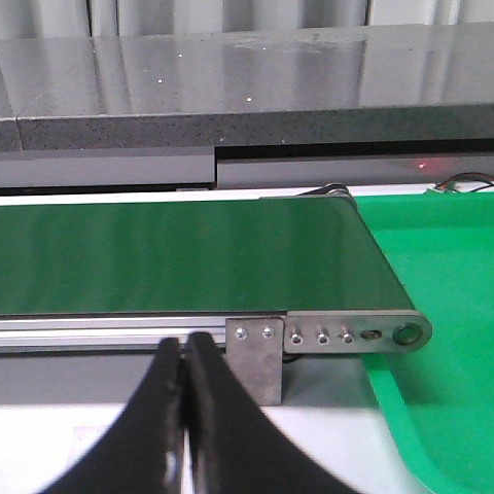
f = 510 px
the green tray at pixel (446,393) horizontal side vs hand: right
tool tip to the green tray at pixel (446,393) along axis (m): 0.167
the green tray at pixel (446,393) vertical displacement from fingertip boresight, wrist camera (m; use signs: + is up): -0.134
